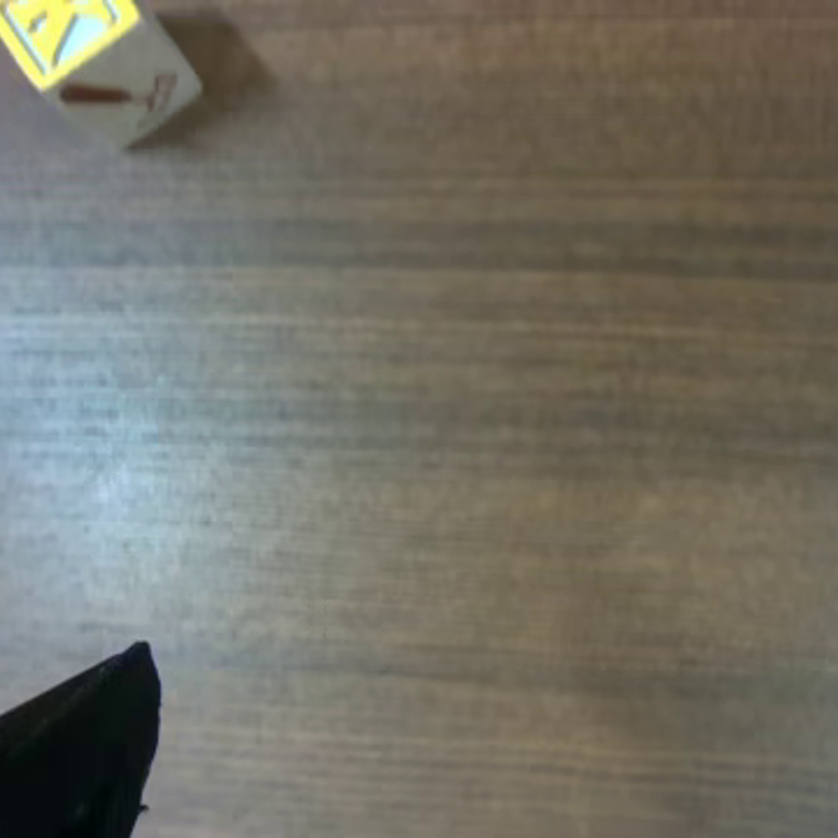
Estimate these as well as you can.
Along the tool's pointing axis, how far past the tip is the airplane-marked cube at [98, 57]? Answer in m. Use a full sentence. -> Counting only the direction the gripper points, the airplane-marked cube at [98, 57] is ahead of the jaw tips by 0.120 metres.
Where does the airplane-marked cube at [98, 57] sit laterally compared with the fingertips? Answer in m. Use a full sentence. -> The left/right gap between the gripper fingers and the airplane-marked cube at [98, 57] measures 0.100 metres to the left.
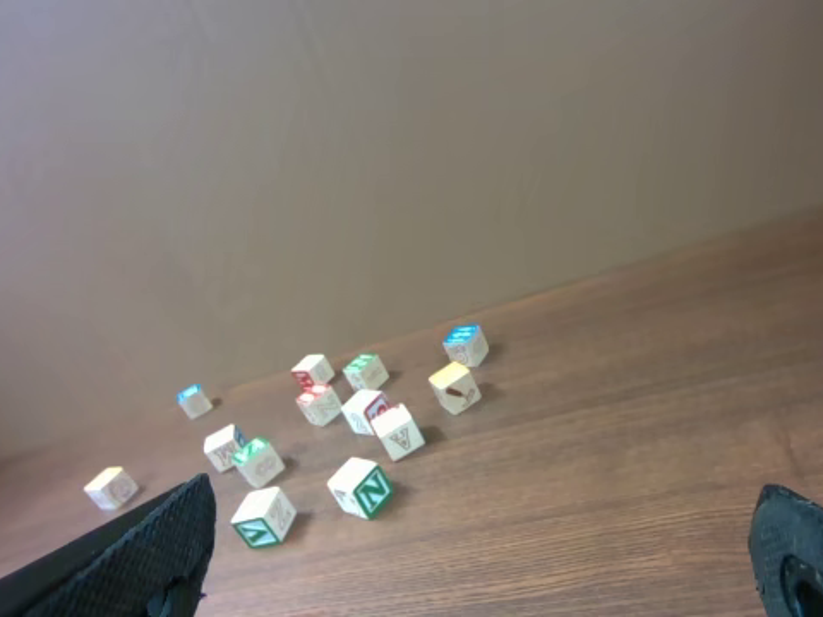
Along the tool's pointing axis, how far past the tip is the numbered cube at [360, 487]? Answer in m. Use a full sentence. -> Counting only the direction the gripper points, the numbered cube at [360, 487] is ahead of the jaw tips by 0.239 metres.
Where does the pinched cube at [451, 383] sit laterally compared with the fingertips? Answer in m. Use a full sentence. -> The left/right gap between the gripper fingers and the pinched cube at [451, 383] measures 0.029 metres to the left.
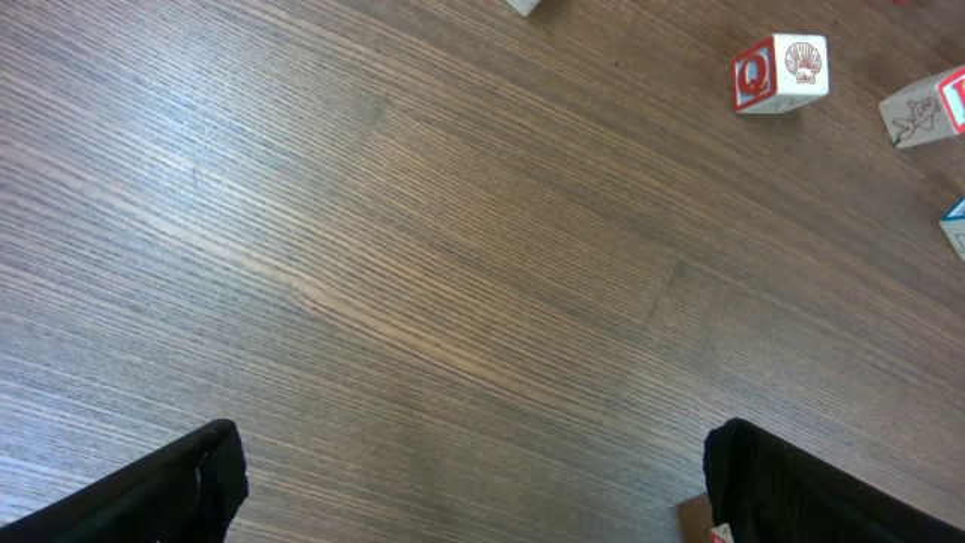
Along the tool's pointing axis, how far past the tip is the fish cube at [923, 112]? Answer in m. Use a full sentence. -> Counting only the direction the gripper points, the fish cube at [923, 112] is ahead of the jaw tips by 0.206 metres.
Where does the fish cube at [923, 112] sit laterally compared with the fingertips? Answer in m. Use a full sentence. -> The left/right gap between the gripper fingers and the fish cube at [923, 112] measures 0.241 metres to the right.
